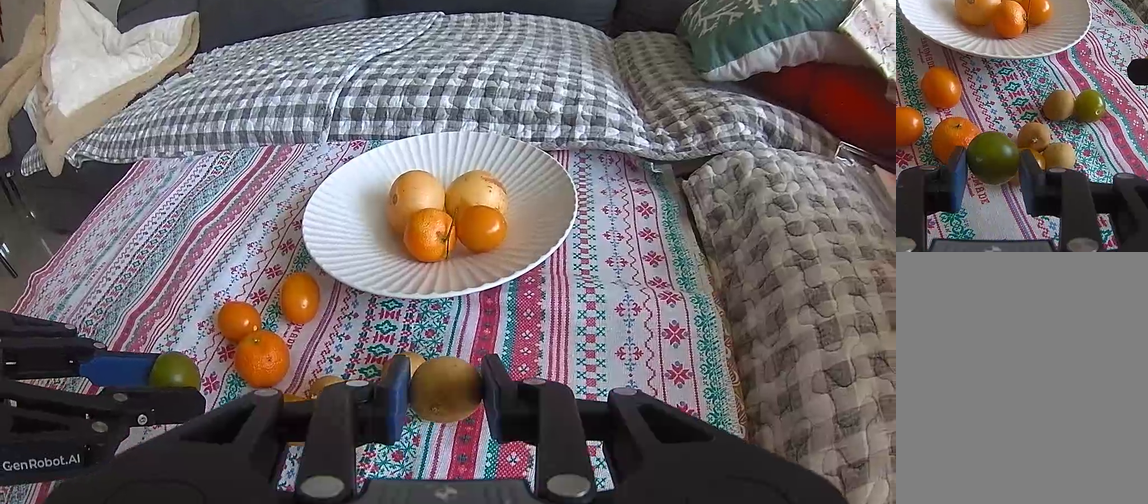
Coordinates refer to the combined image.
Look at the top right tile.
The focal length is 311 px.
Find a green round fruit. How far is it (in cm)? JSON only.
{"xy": [993, 164], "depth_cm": 14.0}
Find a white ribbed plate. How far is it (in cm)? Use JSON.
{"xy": [926, 7], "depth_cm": 32.3}
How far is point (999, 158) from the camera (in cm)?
14.1
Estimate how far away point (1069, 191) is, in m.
0.088
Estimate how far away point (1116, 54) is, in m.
0.343
